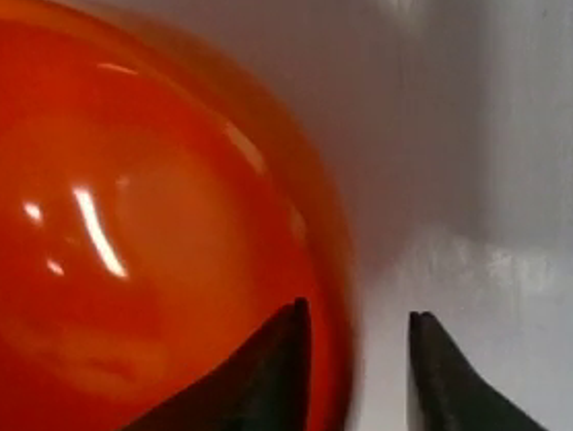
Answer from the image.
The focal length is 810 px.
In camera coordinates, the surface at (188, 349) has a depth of 18.0cm.
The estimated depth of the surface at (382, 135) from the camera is 16.8cm.
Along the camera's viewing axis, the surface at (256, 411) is 9.8cm out.
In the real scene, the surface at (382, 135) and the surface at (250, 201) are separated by 3.1cm, point to point.
